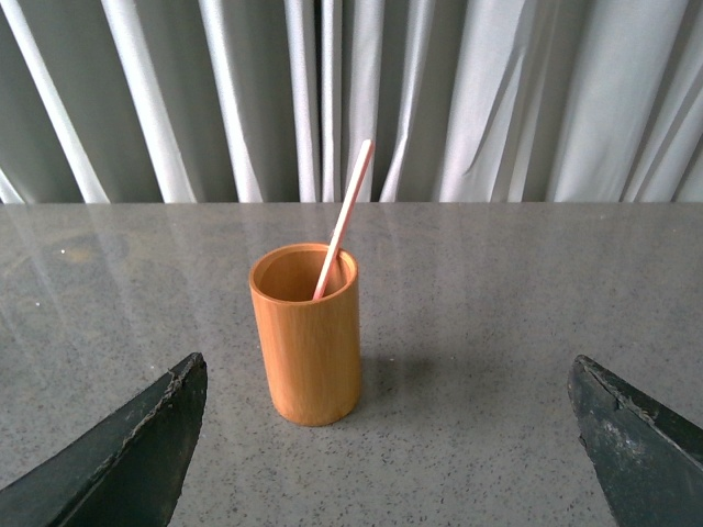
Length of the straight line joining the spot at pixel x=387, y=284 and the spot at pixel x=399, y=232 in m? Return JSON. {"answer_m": 0.131}
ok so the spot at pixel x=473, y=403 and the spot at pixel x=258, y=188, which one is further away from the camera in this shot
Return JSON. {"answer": "spot at pixel x=258, y=188"}
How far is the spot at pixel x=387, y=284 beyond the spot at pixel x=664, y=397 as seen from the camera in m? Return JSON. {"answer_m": 0.144}
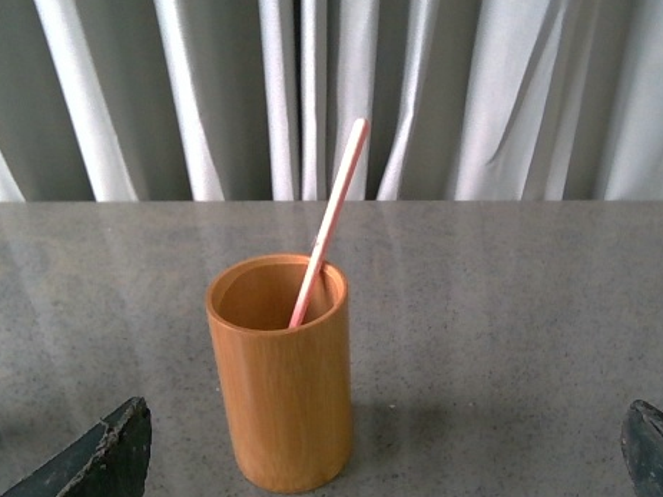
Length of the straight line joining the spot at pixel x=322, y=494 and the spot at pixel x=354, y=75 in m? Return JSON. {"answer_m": 0.442}
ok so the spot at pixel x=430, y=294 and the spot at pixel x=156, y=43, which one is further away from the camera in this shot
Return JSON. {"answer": "spot at pixel x=156, y=43"}
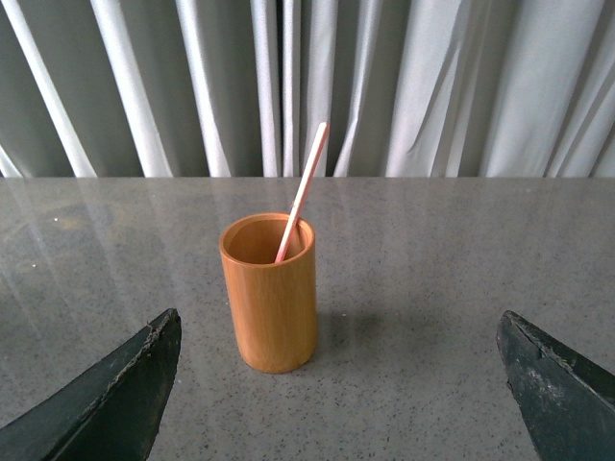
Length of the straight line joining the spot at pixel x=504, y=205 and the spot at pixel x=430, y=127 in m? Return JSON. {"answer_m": 0.174}
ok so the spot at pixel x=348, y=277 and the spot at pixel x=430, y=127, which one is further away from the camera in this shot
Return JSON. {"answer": "spot at pixel x=430, y=127"}
